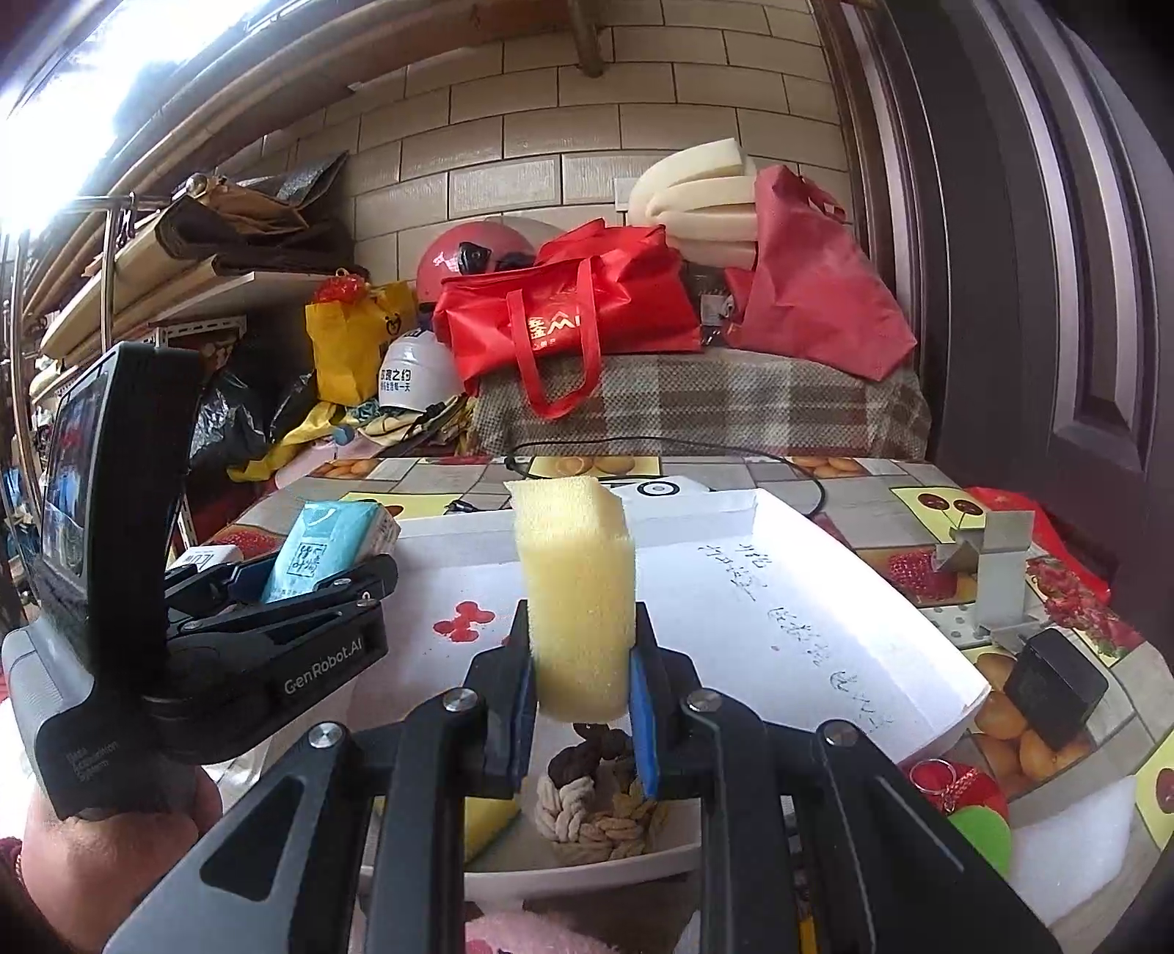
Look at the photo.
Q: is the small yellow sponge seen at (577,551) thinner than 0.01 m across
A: no
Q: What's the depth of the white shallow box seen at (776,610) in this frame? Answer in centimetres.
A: The white shallow box seen at (776,610) sits about 26.0 cm away.
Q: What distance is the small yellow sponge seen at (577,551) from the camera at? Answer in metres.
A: It's about 0.089 m away.
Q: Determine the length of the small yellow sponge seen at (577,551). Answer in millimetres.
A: My estimate is 58 mm.
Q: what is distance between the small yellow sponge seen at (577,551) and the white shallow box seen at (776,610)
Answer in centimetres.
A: It's about 22.0 cm.
